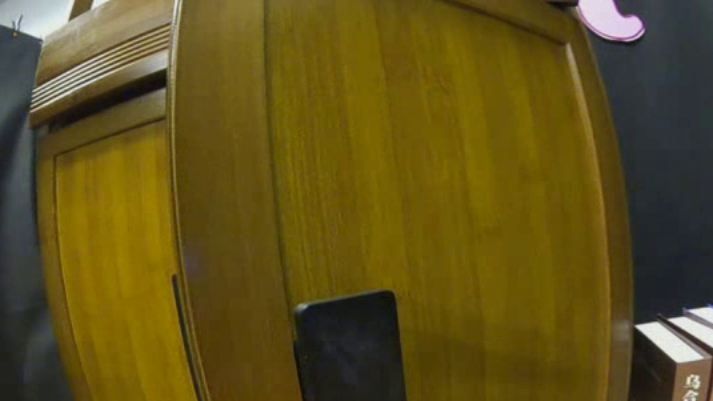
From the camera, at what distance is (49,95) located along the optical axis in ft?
1.23

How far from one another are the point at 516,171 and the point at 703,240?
0.74 metres

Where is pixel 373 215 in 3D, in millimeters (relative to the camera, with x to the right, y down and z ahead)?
(7, 7, 176)

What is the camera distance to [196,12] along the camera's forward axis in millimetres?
142

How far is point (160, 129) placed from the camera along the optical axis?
0.36m

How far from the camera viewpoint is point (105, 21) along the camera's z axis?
0.38 metres

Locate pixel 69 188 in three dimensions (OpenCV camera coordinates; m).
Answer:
(-0.304, -0.025, 0.382)

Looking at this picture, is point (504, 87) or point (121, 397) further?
point (121, 397)

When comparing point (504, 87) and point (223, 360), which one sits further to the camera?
point (504, 87)

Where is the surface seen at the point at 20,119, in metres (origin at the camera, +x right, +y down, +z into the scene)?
(-0.986, -0.317, 0.957)

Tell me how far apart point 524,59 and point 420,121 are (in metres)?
0.11

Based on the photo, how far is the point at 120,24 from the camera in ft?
1.21

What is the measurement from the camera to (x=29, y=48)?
1.01m

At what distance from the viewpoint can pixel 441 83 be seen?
0.667 ft

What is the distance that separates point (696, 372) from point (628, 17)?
862mm

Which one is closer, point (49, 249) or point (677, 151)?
point (49, 249)

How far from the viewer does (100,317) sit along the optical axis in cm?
36.7

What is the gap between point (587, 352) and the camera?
9.87 inches

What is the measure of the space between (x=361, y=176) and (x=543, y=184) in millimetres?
123

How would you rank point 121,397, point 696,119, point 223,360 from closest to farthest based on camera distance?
point 223,360 < point 121,397 < point 696,119

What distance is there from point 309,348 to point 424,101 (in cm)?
14.0

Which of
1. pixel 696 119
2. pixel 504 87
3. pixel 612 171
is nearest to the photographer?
pixel 504 87

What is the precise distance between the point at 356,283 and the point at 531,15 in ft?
0.77
